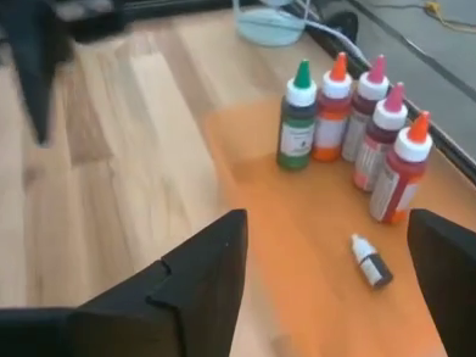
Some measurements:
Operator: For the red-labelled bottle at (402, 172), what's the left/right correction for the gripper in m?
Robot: 0.080 m right.
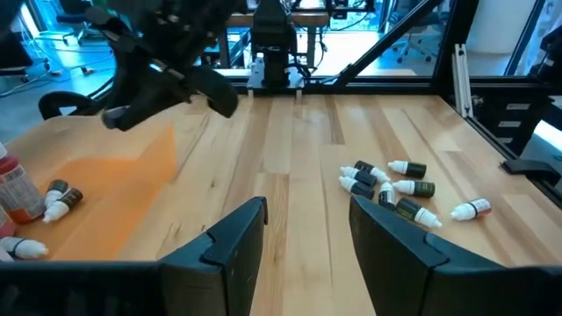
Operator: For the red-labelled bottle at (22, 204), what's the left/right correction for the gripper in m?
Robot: 0.300 m left.
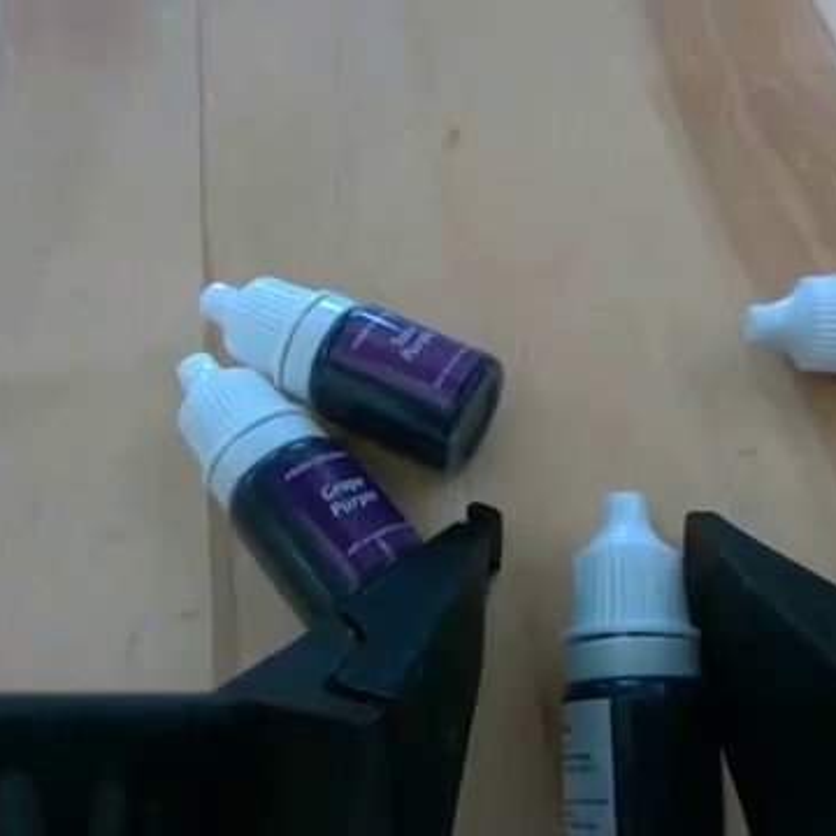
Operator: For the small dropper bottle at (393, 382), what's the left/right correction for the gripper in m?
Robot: 0.029 m left.
